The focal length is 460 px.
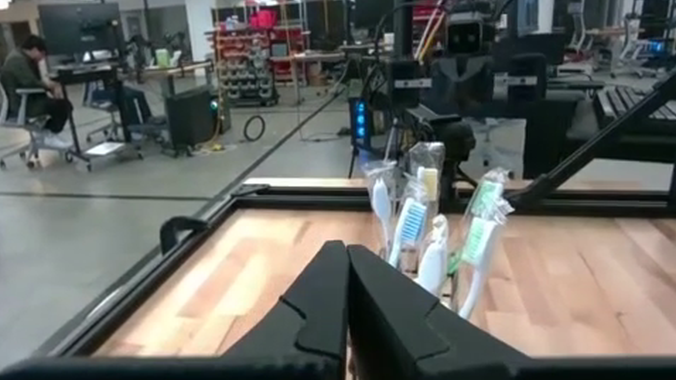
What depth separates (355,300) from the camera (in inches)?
3.47

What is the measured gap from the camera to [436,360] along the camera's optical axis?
5.8 centimetres

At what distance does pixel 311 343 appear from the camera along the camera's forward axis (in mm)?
61

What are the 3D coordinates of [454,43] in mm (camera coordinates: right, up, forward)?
(144, 184, 580)

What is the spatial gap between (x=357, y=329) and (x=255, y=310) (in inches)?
16.19

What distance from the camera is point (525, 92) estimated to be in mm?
570

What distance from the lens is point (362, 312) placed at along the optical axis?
3.34 inches

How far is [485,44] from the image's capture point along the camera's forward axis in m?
0.578

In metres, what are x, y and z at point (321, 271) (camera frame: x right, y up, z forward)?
(-0.003, -0.016, 0.088)

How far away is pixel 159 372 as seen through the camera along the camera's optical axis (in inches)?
1.35

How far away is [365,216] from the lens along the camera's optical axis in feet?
2.238

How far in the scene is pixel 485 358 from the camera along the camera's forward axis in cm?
5.8

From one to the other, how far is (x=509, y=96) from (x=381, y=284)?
1.803ft

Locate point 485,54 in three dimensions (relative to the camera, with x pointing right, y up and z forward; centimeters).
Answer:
(18.0, 16.7, 57.2)
